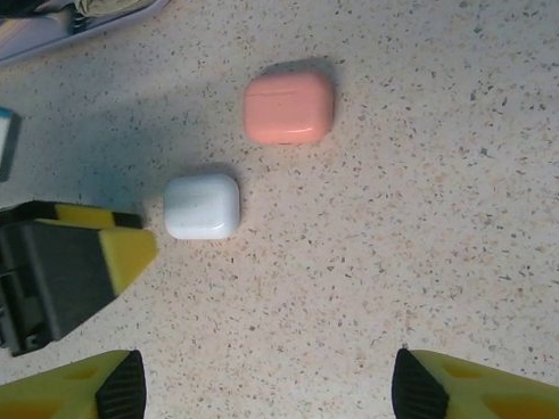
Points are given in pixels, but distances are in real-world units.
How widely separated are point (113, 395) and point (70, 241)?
0.155 m

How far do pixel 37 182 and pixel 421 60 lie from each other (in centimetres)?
34.8

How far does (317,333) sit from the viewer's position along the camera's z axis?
28.4 cm

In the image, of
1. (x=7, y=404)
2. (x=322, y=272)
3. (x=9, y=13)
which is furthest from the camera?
(x=9, y=13)

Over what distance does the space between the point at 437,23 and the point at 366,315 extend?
0.176m

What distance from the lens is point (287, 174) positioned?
0.296 m

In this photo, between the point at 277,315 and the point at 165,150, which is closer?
the point at 277,315

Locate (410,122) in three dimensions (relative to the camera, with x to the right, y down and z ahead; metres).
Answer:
(0.076, -0.051, 0.263)

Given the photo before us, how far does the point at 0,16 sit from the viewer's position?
40.3 centimetres

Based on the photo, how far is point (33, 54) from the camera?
1.301 ft

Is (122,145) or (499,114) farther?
(122,145)

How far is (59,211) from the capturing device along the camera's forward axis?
256mm

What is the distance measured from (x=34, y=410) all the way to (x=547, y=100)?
25.7 cm

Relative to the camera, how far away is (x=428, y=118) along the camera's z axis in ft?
0.847

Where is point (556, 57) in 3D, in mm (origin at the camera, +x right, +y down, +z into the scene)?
(142, -78, 232)

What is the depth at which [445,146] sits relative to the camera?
0.833 ft

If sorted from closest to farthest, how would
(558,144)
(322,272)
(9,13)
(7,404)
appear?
(7,404) → (558,144) → (322,272) → (9,13)

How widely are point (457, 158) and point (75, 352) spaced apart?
1.114 ft

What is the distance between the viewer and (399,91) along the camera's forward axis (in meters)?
0.266

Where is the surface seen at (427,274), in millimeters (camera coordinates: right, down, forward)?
(84, 37, 256)

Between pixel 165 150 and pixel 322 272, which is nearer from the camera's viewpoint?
pixel 322 272

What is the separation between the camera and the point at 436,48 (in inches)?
10.13

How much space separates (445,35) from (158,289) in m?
0.261
